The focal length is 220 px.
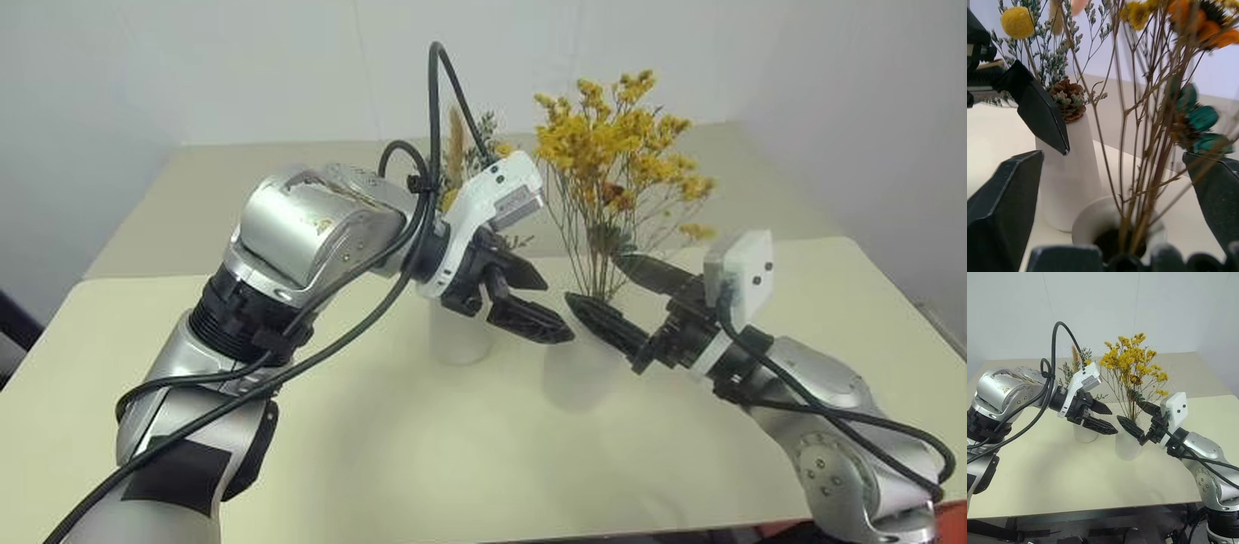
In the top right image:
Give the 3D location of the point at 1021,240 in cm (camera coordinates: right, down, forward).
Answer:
(-2.6, 3.4, 7.1)

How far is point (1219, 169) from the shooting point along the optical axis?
80 mm

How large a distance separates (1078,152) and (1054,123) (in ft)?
0.367

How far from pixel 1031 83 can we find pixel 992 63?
28 mm

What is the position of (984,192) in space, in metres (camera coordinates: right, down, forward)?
(-0.034, 0.016, 0.063)

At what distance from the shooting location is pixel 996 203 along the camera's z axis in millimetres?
60

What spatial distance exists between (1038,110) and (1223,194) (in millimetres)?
110

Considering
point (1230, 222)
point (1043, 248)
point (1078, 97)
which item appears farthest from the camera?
point (1078, 97)

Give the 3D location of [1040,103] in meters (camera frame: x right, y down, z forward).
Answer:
(-0.039, -0.021, 0.140)

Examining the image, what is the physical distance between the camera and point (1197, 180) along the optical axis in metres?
0.093

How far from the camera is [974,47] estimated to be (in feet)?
0.383

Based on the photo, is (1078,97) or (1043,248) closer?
(1043,248)

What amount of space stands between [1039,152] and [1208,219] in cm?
7.4

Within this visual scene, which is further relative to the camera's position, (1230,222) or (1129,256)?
(1230,222)

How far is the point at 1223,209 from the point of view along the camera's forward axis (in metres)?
0.078

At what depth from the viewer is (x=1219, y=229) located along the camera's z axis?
0.081 m

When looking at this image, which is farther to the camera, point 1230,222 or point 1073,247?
point 1230,222

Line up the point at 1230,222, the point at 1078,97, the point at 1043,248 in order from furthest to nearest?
1. the point at 1078,97
2. the point at 1230,222
3. the point at 1043,248

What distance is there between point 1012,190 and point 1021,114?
0.092 meters

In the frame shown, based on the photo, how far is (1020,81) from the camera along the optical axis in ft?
0.484

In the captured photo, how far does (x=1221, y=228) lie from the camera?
0.079 meters

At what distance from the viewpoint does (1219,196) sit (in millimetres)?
80

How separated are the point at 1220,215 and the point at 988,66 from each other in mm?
148
